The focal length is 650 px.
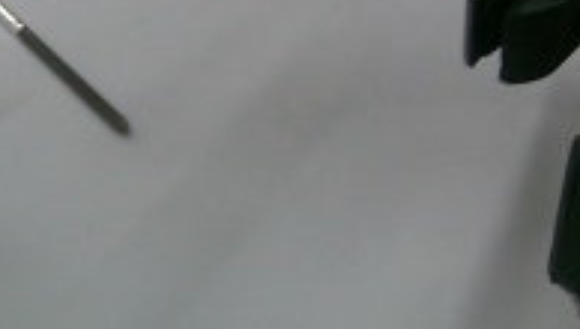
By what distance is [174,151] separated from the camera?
292 millimetres

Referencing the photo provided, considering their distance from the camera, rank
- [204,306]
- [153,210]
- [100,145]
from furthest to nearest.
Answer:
[100,145], [153,210], [204,306]

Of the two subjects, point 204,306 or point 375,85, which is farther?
point 375,85

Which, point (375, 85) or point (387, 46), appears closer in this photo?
point (375, 85)

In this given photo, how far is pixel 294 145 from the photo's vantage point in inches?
12.20

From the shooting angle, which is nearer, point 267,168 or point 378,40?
point 267,168

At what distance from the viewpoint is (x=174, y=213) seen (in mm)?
264

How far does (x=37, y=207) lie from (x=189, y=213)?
2.45 inches

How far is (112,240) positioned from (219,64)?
0.13m

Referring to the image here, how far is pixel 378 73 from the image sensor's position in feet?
1.20

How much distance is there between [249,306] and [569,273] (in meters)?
0.16

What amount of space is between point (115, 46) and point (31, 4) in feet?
0.22

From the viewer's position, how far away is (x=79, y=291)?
229mm

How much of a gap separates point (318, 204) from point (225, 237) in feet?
0.15

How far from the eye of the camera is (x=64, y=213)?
0.25m

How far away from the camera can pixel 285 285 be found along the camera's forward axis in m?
0.25

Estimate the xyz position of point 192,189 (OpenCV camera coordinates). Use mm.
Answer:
(-42, 11, 277)

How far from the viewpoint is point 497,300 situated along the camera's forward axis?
263mm

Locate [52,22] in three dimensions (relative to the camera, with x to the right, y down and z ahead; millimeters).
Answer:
(-137, -82, 355)

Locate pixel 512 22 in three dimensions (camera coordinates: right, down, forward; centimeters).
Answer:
(5.0, -3.3, 15.7)

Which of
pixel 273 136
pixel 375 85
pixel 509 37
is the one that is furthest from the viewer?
pixel 375 85

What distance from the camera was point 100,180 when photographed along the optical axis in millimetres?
271

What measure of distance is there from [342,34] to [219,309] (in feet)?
0.69
